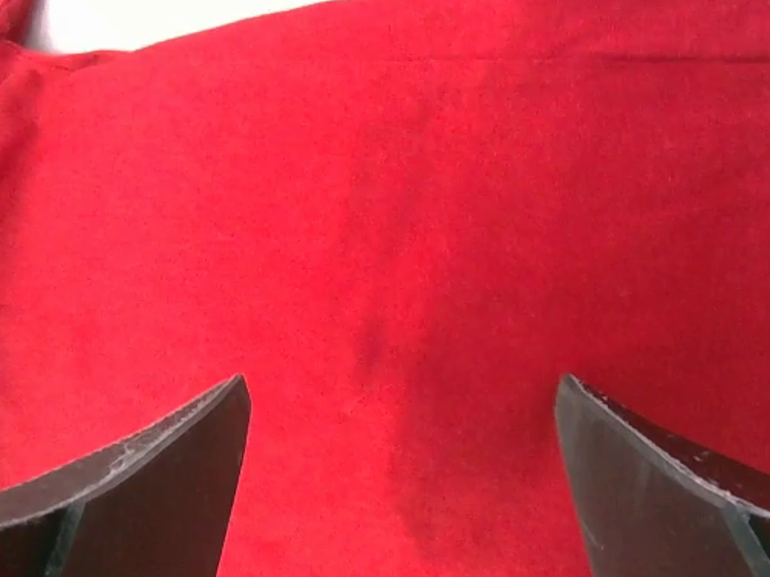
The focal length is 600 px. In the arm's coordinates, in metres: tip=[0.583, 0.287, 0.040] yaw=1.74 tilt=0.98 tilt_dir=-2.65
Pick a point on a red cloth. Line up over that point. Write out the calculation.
Red cloth: pixel (403, 207)
Going straight down, the gripper lands at: (432, 389)
Error right in the image ≈ -0.009 m
Error up in the image ≈ 0.051 m
Image right, in the arm's axes = (cos(yaw), sin(yaw)) = (cos(1.74), sin(1.74)) = (-0.168, 0.986)
Image up, in the arm's axes = (-sin(yaw), cos(yaw)) = (-0.986, -0.168)
Move = error right × image right + error up × image up = -0.009 × (-0.168, 0.986) + 0.051 × (-0.986, -0.168) = (-0.049, -0.017) m
Goal = tip + move = (0.583, 0.287) + (-0.049, -0.017) = (0.534, 0.270) m
Distance to move = √((-0.049)² + (-0.017)²) = 0.052 m
Lined up before the move (within 0.02 m)? 0.052 ≥ 0.02, so no
